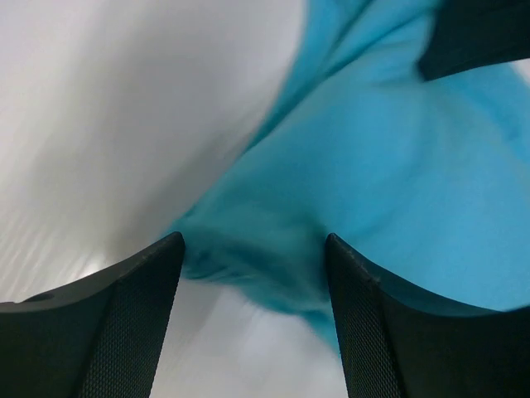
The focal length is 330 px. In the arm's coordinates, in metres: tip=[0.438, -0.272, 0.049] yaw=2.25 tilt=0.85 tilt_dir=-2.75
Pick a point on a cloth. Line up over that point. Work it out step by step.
Cloth: at (400, 163)
Where the gripper would land: (251, 238)
Offset right in the image ≈ 0.079 m
Offset up in the image ≈ 0.036 m
Image right, in the arm's axes = (cos(yaw), sin(yaw)) = (cos(2.25), sin(2.25)) = (-0.628, 0.778)
Image up, in the arm's axes = (-sin(yaw), cos(yaw)) = (-0.778, -0.628)
Move = offset right * image right + offset up * image up = 0.079 * (-0.628, 0.778) + 0.036 * (-0.778, -0.628) = (-0.078, 0.039) m
Target = tip + move = (0.438, -0.272) + (-0.078, 0.039) = (0.360, -0.233) m
Distance to move = sqrt((-0.078)^2 + 0.039^2) = 0.087 m
Lined up to begin with (within 0.02 m)? 0.087 >= 0.02, so no
